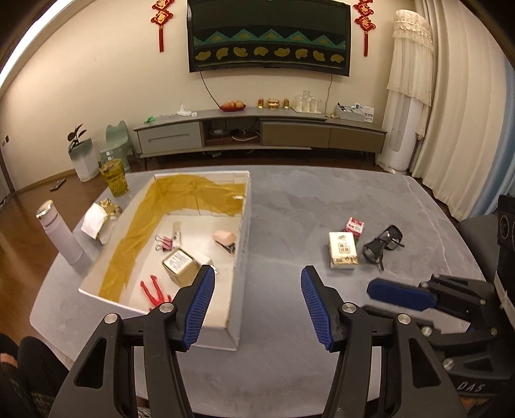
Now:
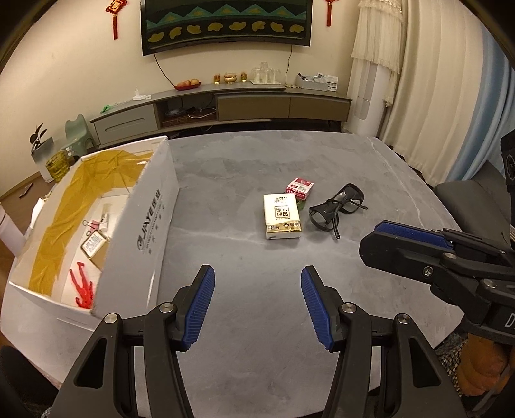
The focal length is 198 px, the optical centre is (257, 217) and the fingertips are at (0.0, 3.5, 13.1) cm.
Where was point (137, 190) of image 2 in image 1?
[241, 223]
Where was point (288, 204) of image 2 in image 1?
[348, 242]
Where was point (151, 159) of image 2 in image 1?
[246, 194]
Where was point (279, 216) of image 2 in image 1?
[342, 251]
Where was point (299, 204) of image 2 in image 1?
[355, 242]
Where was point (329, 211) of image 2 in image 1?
[377, 248]
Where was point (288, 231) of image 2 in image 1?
[349, 263]
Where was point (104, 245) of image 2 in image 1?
[193, 265]
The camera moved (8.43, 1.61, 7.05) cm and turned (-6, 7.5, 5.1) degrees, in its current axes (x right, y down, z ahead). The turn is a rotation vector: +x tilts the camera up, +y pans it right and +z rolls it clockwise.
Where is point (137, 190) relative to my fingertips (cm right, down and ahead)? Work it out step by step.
In image 1: (241, 223)
Lens distortion: too large to triangulate
Depth by eye ~ 20.0 cm
Right of the camera ~ -14.0 cm
Down from the camera ~ -3.2 cm
From the fingertips = (right, down, depth) - fingertips = (-14.0, -3.2, 20.0) - (0.0, 3.5, 13.1) = (-14.0, -6.7, 6.9) cm
Would the fingertips close on that exact spot? no
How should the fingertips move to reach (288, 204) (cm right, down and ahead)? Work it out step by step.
In image 1: (348, 242)
Lens distortion: too large to triangulate
Depth by eye ~ 31.0 cm
Right of the camera ~ 5.0 cm
Down from the camera ~ -2.0 cm
From the fingertips = (right, down, depth) - fingertips = (5.0, -2.0, 31.0) - (0.0, 3.5, 13.1) = (5.0, -5.5, 17.9) cm
Would the fingertips close on that exact spot? no
